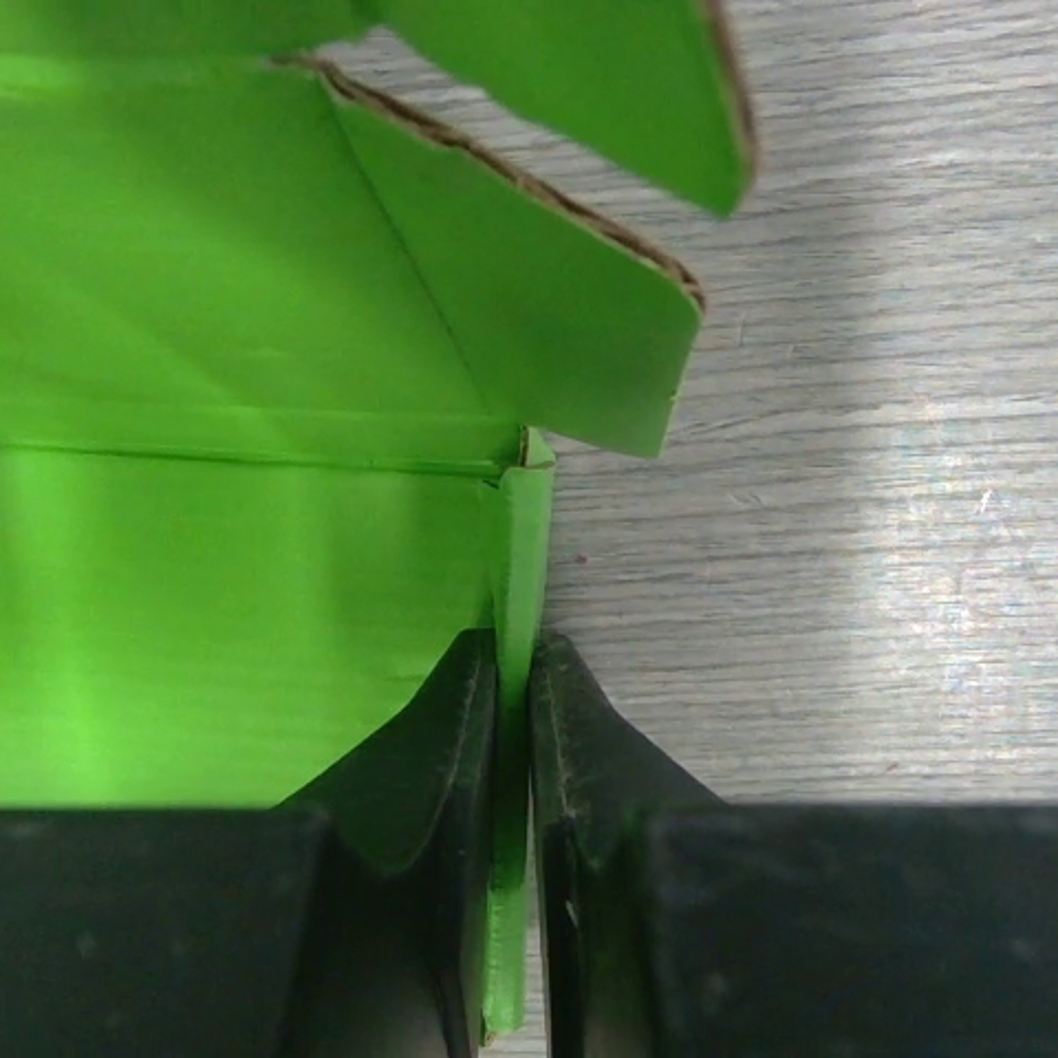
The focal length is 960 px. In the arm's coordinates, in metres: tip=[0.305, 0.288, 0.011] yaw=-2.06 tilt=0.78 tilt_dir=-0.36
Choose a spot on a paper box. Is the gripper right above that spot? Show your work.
Paper box: at (69, 638)
Going straight down, the gripper lands at: (511, 653)
Offset right in the picture ≈ -0.074 m
Offset up in the picture ≈ 0.001 m
Picture right, in the arm's axes = (cos(yaw), sin(yaw)) = (cos(-2.06), sin(-2.06)) = (-0.470, -0.883)
Picture up, in the arm's axes = (-sin(yaw), cos(yaw)) = (0.883, -0.470)
Move = offset right × picture right + offset up × picture up = -0.074 × (-0.470, -0.883) + 0.001 × (0.883, -0.470) = (0.036, 0.065) m
New position = tip + move = (0.305, 0.288) + (0.036, 0.065) = (0.341, 0.353) m
Length of the move = √(0.036² + 0.065²) = 0.074 m
Lined up (within 0.02 m)? 0.074 ≥ 0.02, so no
